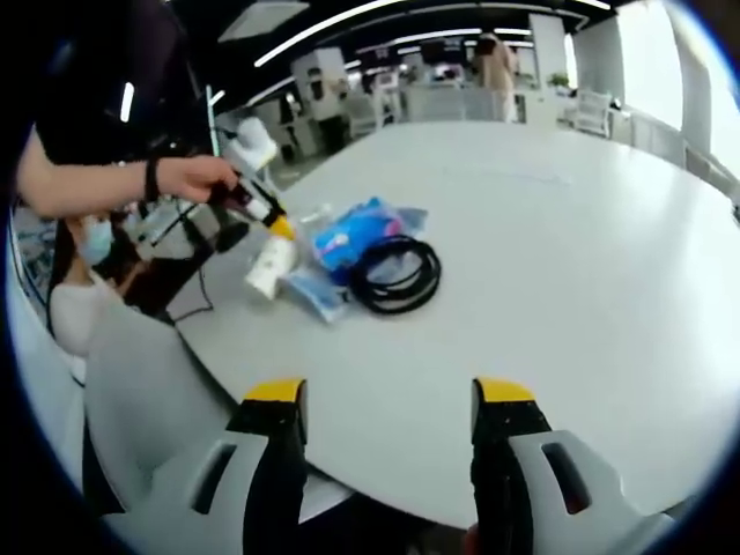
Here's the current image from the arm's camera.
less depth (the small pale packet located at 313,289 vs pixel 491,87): The small pale packet located at 313,289.
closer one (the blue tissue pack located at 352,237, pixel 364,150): The blue tissue pack located at 352,237.
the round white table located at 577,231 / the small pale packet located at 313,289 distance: 394 mm.
